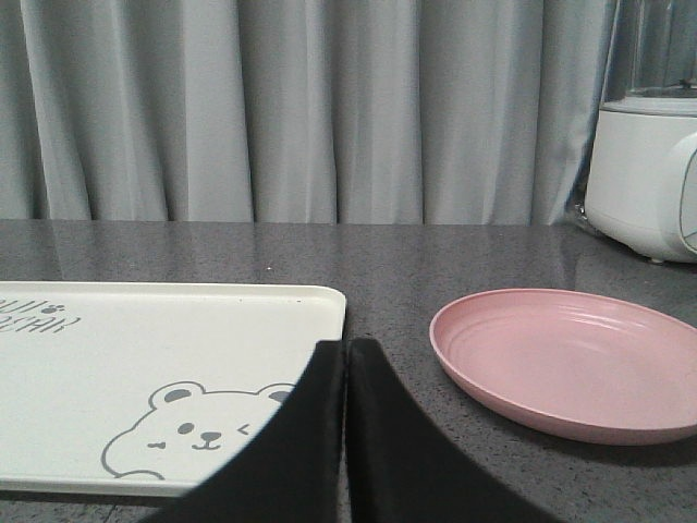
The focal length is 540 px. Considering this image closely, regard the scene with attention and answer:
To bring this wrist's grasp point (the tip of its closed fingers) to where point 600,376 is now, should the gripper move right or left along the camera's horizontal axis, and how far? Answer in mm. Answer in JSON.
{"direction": "right", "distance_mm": 174}

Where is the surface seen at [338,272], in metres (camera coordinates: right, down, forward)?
(-0.010, 0.031, 0.597)

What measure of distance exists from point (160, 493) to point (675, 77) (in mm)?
703

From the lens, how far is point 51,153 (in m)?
0.794

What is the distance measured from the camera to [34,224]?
31.72 inches

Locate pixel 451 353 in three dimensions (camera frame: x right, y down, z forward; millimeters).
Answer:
(77, 80, 398)

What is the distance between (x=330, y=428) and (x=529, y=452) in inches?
10.52

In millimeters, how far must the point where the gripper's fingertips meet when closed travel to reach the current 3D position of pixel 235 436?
223

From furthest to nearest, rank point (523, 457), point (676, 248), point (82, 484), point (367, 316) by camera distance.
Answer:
point (676, 248) → point (367, 316) → point (523, 457) → point (82, 484)

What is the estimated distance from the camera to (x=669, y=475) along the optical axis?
0.291 m

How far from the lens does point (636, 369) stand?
1.240ft

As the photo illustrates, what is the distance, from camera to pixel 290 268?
0.614m

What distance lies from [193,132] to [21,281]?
0.328 meters

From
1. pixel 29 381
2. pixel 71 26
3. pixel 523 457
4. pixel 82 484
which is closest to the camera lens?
pixel 82 484

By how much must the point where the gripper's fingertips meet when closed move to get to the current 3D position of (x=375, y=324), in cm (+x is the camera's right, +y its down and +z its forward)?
(2.4, 3.9, 34.9)

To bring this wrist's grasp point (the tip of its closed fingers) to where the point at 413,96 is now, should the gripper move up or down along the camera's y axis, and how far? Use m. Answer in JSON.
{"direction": "up", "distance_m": 0.233}

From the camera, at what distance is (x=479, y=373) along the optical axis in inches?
14.83

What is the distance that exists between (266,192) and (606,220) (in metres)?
0.464

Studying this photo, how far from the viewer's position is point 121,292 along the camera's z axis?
526 millimetres

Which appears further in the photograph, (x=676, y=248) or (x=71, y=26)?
(x=71, y=26)

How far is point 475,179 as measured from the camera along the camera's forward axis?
2.563 feet

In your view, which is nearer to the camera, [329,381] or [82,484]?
[329,381]

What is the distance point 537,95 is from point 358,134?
0.250 meters

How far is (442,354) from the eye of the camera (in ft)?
1.180

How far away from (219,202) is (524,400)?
22.54 inches

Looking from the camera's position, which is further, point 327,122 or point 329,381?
point 327,122

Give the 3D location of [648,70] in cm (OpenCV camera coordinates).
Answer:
(37.0, -21.6, 66.8)
